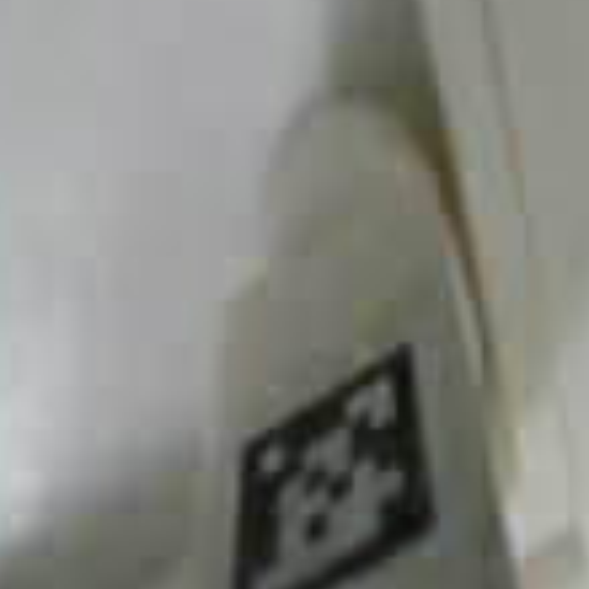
Operator: Point x=45, y=195 and point x=232, y=564: which is further from the camera?
Robot: point x=45, y=195
Operator: Which is the more distant of point x=147, y=522 and point x=409, y=580?
Robot: point x=147, y=522
Operator: What's the 3D distance point x=45, y=195 to point x=232, y=564?
Robot: 7.1 cm
Operator: Of point x=131, y=184 and point x=543, y=206, which lies nearer to the camera?
Robot: point x=543, y=206
Operator: Range to point x=302, y=88?
Robot: 13.7 cm
Operator: Determine the distance from point x=147, y=522 to point x=131, y=184.
Robot: 3.7 cm
Operator: Point x=409, y=580 to point x=543, y=206, how far?
Robot: 5.3 cm
